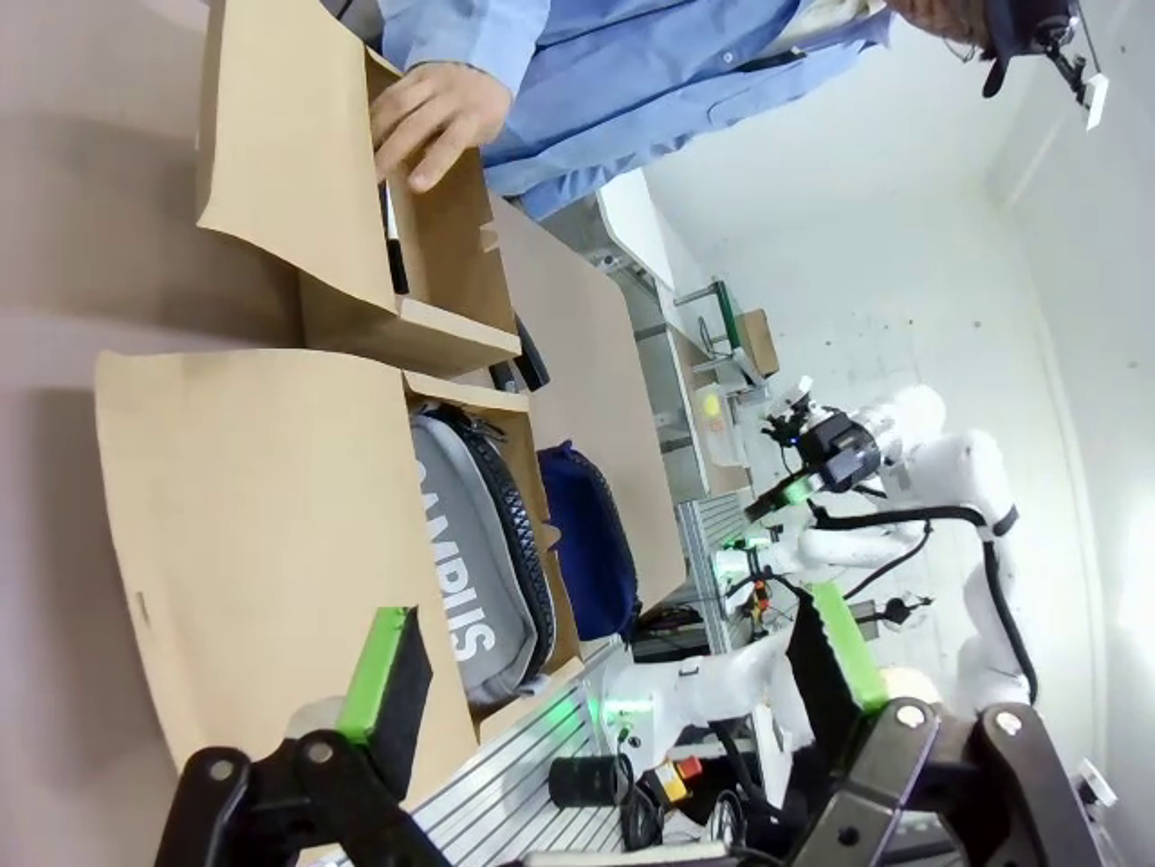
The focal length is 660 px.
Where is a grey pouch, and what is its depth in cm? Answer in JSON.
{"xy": [475, 510], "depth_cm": 44.5}
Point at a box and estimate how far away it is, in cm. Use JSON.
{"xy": [266, 513], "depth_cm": 28.2}
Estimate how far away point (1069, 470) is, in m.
2.65
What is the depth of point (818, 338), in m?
3.22
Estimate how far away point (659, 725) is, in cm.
99.4
